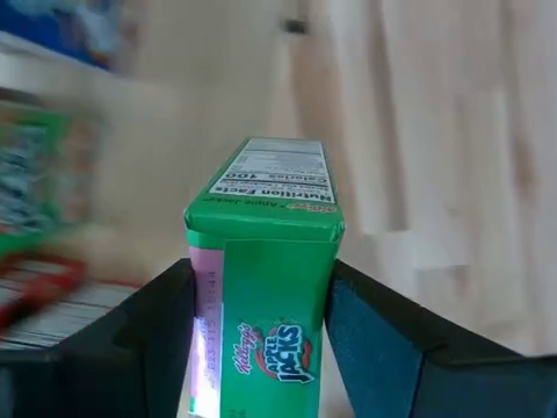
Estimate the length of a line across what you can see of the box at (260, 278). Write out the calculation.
True span ≈ 3.3 cm
Opposite edges: (196, 278), (328, 278)
Span in pixels = 328 - 196 = 132 px
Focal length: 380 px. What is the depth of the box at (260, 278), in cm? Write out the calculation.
Distance from the camera = focal length * true span / span in pixels = 380 * 3.3 / 132 = 9.5 cm
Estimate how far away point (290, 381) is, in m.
0.099
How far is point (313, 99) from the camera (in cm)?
35.0
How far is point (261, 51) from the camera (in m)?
0.354
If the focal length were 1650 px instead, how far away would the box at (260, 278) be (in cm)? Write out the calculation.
Distance from the camera = focal length * true span / span in pixels = 1650 * 3.3 / 132 = 41.2 cm
